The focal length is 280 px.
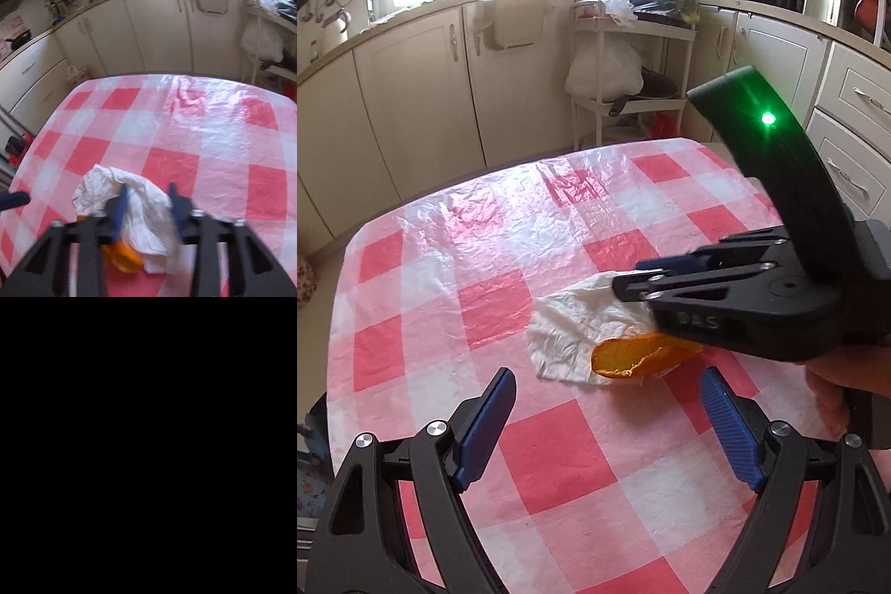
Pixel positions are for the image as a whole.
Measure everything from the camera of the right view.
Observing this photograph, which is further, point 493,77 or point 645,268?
point 493,77

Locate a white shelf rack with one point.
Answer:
(635, 29)

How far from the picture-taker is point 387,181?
30.65 inches

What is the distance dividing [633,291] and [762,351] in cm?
10.0

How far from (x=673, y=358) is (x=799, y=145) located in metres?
0.131

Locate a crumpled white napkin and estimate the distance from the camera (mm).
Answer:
(570,329), 183 mm

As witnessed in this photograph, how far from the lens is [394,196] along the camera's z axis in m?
0.840

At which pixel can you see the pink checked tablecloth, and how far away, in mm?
[499, 238], 240 mm

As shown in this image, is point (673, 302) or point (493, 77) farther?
point (493, 77)

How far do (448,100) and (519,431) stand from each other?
1003 millimetres

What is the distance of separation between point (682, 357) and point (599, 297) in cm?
6.7

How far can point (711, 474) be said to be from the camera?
5.19 inches

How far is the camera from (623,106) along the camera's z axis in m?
0.668

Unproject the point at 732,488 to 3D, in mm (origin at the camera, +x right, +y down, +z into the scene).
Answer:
(82, 115, 125)

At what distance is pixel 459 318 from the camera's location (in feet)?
0.632

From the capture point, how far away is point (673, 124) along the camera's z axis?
0.883 m

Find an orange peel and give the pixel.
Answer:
[635, 359]

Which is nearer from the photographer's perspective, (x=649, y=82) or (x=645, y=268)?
(x=645, y=268)

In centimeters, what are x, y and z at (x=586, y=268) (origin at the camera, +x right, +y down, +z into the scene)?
(-0.6, -2.2, 22.0)

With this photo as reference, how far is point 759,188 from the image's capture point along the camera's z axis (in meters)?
0.296

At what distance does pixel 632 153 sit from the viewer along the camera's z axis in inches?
12.84
